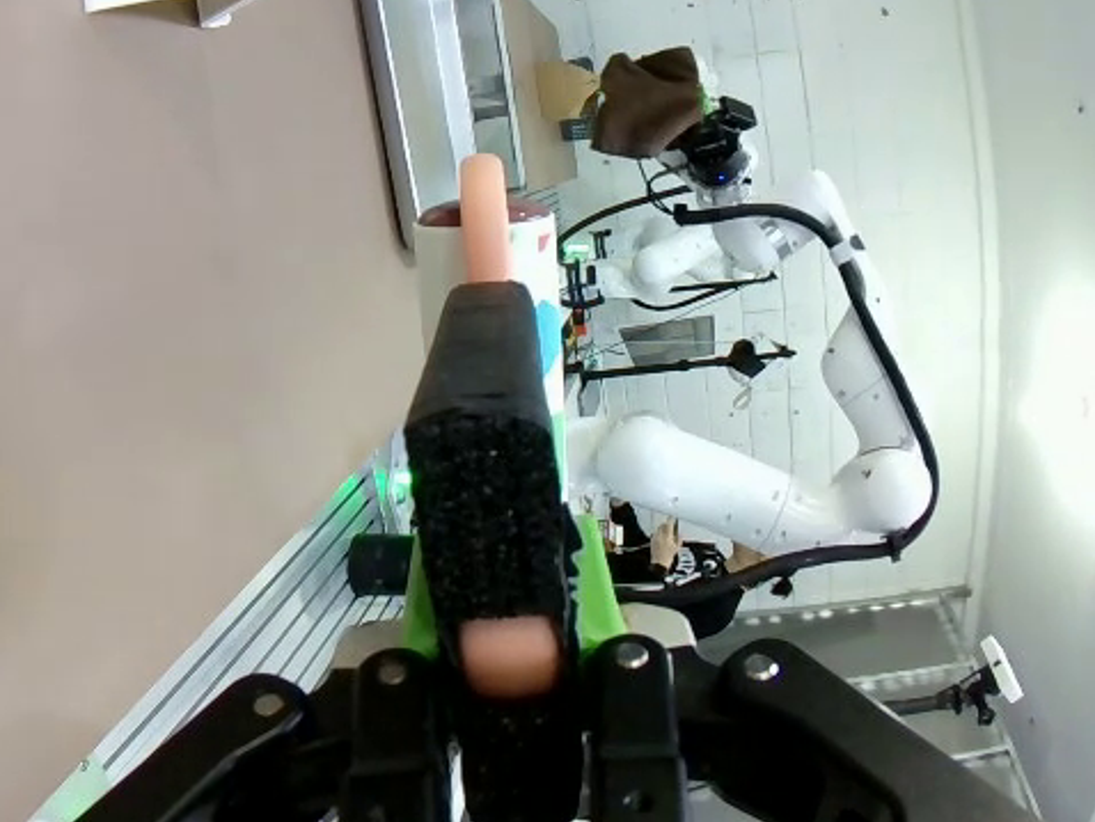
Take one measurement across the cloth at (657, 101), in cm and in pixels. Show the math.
Physical size ≈ 11.0 cm
Edges: (603, 101), (699, 101)
Apparent size = 699 - 603 = 96 px
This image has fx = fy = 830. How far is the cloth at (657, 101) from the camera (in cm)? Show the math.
Depth = focal length * physical size / apparent size = 830 * 11.0 / 96 = 95.1 cm
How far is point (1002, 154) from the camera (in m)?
3.133
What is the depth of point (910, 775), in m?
0.072
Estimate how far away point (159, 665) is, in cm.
40.3
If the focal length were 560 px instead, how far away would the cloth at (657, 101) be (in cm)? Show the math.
Depth = focal length * physical size / apparent size = 560 * 11.0 / 96 = 64.2 cm
